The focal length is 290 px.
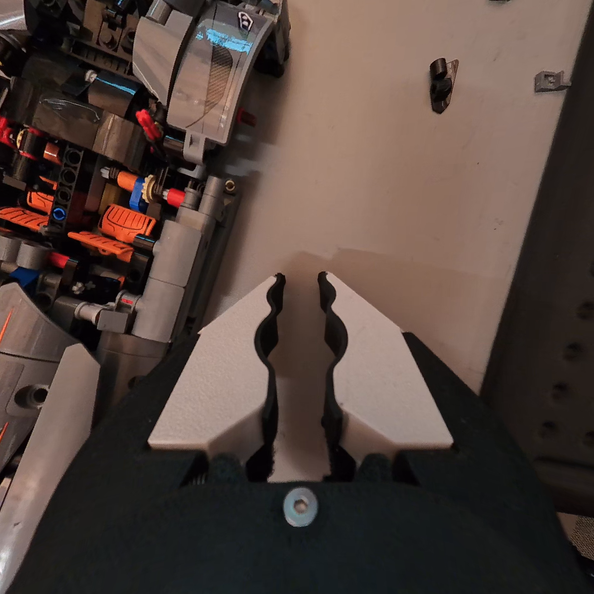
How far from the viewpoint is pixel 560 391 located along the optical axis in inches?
5.68

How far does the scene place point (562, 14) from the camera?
0.146 metres

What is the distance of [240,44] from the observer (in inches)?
4.39

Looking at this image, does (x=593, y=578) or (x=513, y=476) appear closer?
(x=513, y=476)

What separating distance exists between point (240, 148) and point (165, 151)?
4.9cm

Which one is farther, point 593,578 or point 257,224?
point 593,578

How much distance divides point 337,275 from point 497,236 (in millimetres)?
90

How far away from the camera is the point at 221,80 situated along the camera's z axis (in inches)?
4.32

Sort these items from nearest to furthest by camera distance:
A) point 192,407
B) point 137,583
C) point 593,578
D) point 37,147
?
point 137,583 < point 192,407 < point 37,147 < point 593,578

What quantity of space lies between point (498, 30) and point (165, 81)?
0.540 feet

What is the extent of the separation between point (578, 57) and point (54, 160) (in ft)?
0.837

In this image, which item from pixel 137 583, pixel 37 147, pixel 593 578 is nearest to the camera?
pixel 137 583

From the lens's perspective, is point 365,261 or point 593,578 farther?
point 593,578

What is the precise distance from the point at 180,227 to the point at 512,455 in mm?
124

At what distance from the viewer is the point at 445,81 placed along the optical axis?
0.475ft

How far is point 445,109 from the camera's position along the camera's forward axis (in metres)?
0.151

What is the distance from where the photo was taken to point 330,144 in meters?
0.156

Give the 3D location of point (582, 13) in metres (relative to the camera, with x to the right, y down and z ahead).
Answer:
(0.143, -0.142, 0.146)

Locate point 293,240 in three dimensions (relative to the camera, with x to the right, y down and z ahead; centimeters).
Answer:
(-0.1, -3.1, 16.1)

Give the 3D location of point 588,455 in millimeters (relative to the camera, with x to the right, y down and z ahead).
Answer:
(155, 84, 146)

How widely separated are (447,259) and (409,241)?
0.076ft

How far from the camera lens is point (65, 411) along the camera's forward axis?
0.099 metres

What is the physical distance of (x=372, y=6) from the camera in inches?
5.87
